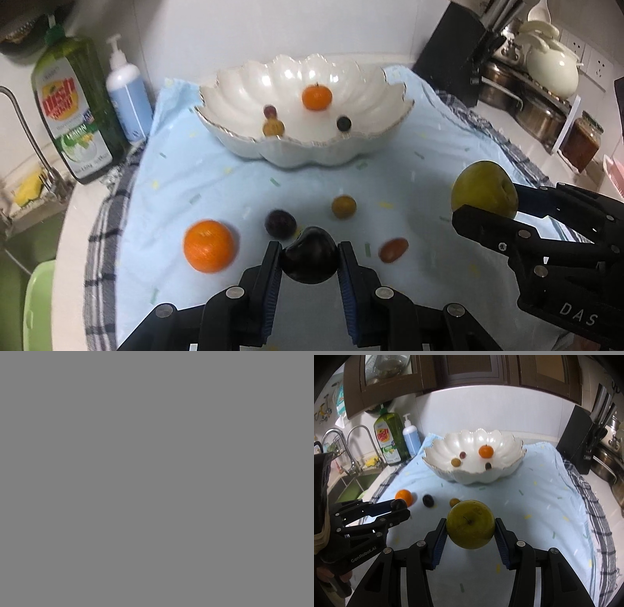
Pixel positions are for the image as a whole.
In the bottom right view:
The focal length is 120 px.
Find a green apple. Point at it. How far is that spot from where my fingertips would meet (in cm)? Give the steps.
Where the fingertips would meet: at (471, 521), depth ≈ 12.9 cm
Green apple: at (470, 527), depth ≈ 9.5 cm
Forward = object depth - fingertip depth = 9.5 - 12.9 = -3.4 cm
Right of the fingertips ≈ -0.1 cm
Down from the fingertips ≈ -0.5 cm
Distance = √(forward² + right² + down²) = √((-3.4)² + (-0.1)² + (-0.5)²) = 3.4 cm
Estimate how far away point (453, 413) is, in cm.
38.5
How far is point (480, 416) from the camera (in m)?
0.389
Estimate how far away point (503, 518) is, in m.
0.213
